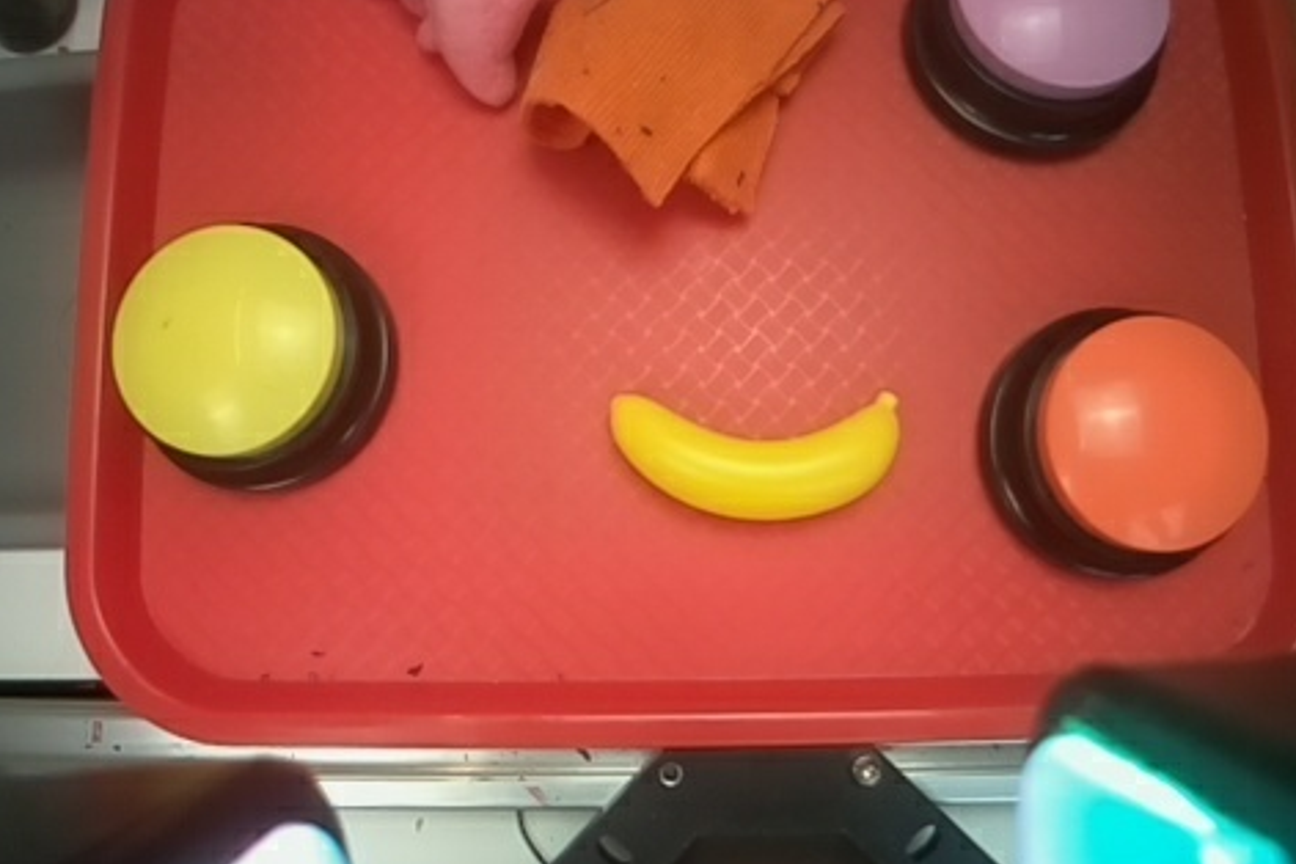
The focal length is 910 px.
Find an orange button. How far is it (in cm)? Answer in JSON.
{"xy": [1151, 436], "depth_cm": 25.8}
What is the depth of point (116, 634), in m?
0.28
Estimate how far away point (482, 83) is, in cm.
29.6
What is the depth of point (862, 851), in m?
0.26
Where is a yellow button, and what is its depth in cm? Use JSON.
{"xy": [235, 348], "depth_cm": 26.2}
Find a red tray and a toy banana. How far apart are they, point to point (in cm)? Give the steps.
Red tray: at (686, 681), depth ≈ 28.9 cm
Toy banana: at (763, 458), depth ≈ 27.4 cm
Offset across the image ≈ 7.4 cm
Depth offset = 28.9 - 27.4 = 1.5 cm
Total distance = √(offset across the image² + depth offset²) = √(7.4² + 1.5²) = 7.6 cm
